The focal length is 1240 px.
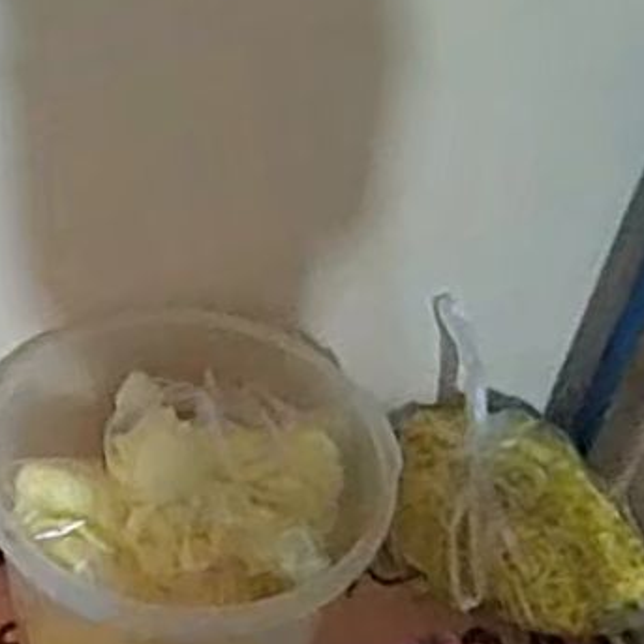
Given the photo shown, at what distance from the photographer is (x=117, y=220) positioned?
79.2 centimetres

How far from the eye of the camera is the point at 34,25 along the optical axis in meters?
0.723

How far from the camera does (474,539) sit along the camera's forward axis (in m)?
0.904

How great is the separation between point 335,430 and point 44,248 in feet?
0.739

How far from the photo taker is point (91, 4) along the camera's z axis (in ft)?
2.360

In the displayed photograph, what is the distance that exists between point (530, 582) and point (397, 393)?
198 millimetres

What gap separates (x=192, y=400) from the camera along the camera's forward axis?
0.763 m

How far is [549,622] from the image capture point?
2.971ft

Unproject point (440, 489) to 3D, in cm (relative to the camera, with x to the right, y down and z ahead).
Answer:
(8.5, 12.3, 92.7)

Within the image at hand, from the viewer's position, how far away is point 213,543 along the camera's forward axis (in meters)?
0.692

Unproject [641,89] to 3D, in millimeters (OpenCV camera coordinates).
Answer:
(227, -168, 916)

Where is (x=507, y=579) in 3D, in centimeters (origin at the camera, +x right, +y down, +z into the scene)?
(13.1, 18.3, 90.4)

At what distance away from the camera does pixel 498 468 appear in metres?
0.916

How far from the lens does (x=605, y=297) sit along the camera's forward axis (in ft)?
3.294
